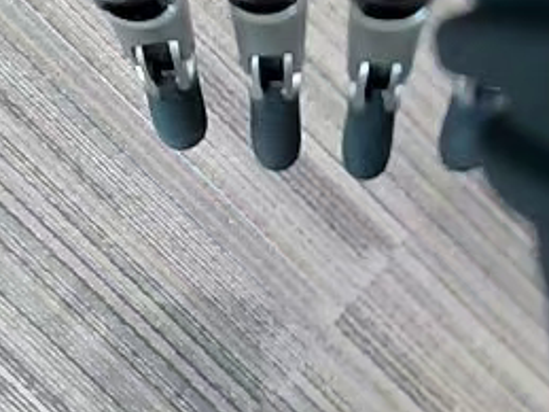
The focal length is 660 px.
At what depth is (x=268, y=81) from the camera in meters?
0.185

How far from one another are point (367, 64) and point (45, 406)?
0.386 metres

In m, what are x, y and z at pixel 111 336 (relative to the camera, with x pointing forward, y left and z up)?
(0.472, 0.110, -0.090)

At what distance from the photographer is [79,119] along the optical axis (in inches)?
19.87

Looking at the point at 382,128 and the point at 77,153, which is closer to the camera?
the point at 382,128

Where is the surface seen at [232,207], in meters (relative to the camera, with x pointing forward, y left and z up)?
(0.497, 0.030, -0.002)

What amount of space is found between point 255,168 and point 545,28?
45.2 centimetres

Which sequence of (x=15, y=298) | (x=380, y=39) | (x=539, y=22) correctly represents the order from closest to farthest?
1. (x=539, y=22)
2. (x=380, y=39)
3. (x=15, y=298)

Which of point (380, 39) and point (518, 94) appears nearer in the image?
point (518, 94)

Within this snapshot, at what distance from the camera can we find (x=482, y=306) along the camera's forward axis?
0.490m

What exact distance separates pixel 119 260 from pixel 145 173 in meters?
0.065

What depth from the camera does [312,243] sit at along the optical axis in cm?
49.4

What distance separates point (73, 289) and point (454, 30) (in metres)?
0.448

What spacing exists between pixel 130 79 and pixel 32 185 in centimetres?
10.1

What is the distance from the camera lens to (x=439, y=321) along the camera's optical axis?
19.10 inches

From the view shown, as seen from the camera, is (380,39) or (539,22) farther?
(380,39)

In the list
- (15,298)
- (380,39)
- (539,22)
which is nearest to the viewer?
(539,22)

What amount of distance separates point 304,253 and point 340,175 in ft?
0.220

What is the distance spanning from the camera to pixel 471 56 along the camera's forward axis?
0.062 meters

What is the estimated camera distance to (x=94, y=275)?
481 mm

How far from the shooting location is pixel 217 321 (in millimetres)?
477

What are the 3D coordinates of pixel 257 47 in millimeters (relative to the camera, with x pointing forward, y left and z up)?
(173, 4, 39)

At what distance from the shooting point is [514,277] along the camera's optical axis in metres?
0.496
